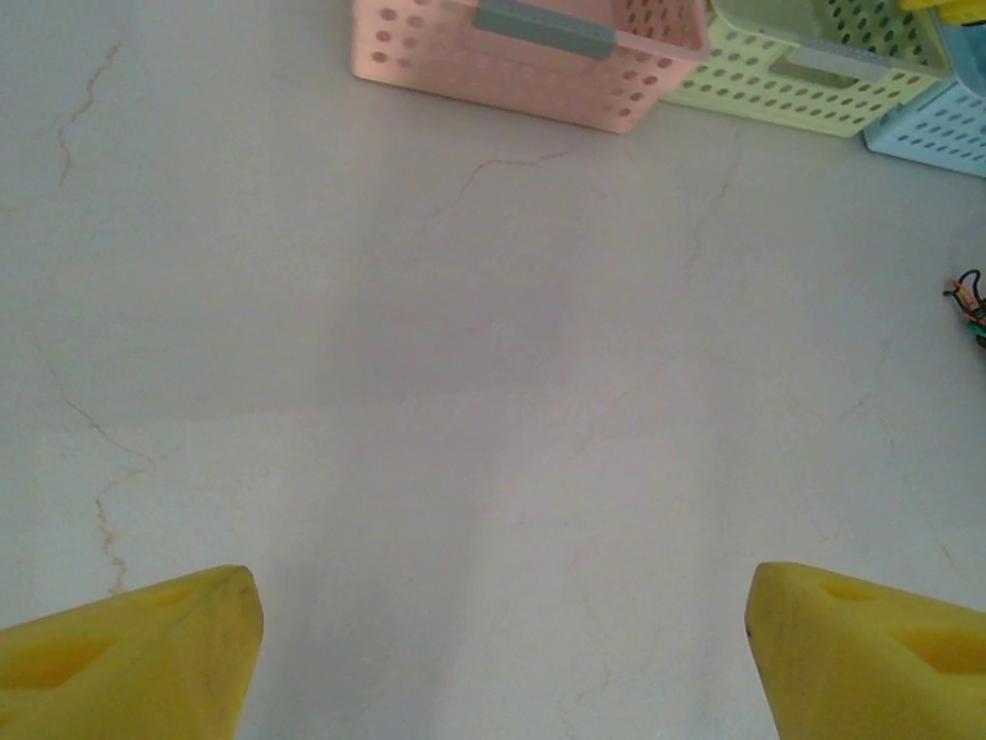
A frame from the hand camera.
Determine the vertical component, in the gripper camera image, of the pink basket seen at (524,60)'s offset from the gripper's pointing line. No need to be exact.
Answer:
8 cm up
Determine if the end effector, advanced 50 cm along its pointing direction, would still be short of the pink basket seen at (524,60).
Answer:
No
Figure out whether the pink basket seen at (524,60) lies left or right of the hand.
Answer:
Right
